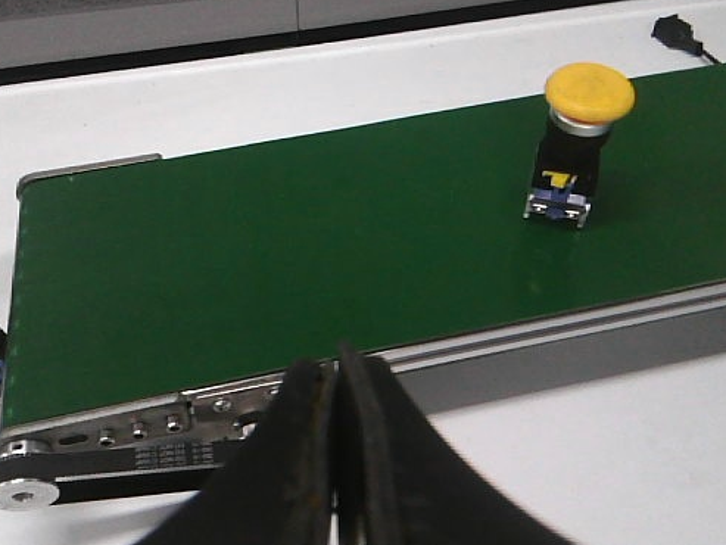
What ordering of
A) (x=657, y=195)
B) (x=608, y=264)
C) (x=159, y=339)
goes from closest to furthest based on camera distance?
(x=159, y=339) → (x=608, y=264) → (x=657, y=195)

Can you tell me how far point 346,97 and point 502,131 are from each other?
16.3 centimetres

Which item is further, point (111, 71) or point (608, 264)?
point (111, 71)

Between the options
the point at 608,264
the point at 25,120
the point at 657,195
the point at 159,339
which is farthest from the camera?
the point at 25,120

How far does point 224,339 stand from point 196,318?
1.8 centimetres

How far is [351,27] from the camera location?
1.913ft

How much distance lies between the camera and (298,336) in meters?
0.328

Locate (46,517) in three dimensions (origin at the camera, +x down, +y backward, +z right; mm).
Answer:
(117, -348, -152)

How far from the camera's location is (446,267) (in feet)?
1.153

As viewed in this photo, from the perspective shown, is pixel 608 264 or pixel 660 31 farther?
pixel 660 31

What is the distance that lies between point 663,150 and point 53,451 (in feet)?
1.109

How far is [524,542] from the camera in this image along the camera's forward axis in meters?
0.069

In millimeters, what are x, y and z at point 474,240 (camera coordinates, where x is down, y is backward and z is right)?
(-16, -361, 56)

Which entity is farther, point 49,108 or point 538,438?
point 49,108

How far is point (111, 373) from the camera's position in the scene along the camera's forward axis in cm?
31.6

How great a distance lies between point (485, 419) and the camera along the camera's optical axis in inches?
14.95

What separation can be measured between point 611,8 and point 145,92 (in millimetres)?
385

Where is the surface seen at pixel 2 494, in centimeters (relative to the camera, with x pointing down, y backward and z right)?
(8.8, -28.7, -14.3)

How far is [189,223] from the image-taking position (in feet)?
1.217

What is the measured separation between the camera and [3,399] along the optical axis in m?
0.309

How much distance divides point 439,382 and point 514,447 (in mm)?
53

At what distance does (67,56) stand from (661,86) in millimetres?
427

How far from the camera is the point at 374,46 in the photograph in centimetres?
57.5
